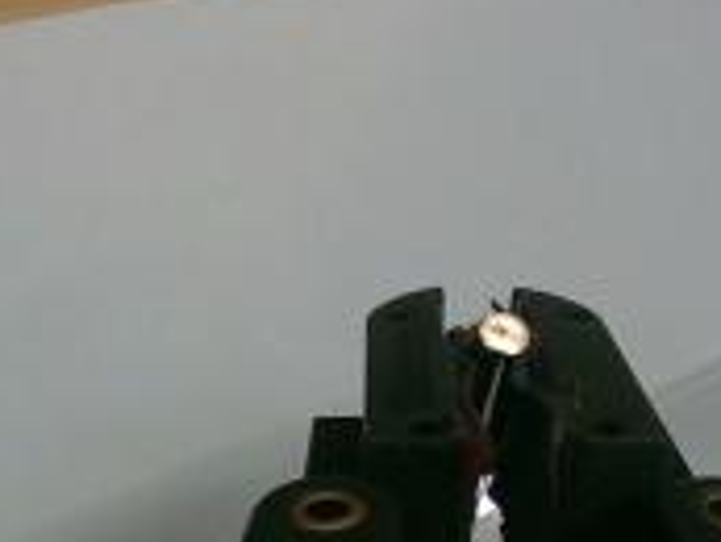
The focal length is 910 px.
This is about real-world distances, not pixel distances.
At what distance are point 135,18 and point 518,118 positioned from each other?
0.340ft

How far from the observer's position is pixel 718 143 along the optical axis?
0.24m

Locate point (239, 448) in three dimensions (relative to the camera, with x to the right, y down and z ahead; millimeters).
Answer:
(-21, 31, 157)

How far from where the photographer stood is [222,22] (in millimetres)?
249

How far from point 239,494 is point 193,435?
0.56 inches

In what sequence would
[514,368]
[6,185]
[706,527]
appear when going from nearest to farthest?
1. [706,527]
2. [514,368]
3. [6,185]

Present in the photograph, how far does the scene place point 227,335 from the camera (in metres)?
0.17

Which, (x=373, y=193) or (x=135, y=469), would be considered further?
(x=373, y=193)

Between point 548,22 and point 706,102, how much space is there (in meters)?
0.05

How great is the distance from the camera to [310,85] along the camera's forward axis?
0.23 meters

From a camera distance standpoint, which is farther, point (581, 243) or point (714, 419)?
point (581, 243)

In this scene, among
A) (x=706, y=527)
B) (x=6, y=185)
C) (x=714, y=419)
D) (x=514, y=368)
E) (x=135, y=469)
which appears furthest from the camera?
(x=6, y=185)

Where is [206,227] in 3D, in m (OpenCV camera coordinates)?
(-0.032, -0.009, 0.194)

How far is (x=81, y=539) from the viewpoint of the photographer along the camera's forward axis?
14.2cm

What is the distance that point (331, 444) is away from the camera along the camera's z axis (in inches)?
3.57

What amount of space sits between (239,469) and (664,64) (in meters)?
0.18

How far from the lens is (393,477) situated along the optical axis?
0.262ft

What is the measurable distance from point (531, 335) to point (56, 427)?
95 millimetres

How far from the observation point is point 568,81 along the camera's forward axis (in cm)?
24.9

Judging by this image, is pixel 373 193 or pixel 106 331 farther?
pixel 373 193

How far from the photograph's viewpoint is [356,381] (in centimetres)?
17.0

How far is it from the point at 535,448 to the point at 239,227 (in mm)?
122

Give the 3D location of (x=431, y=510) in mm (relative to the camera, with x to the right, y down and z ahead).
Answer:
(6, 22, 80)
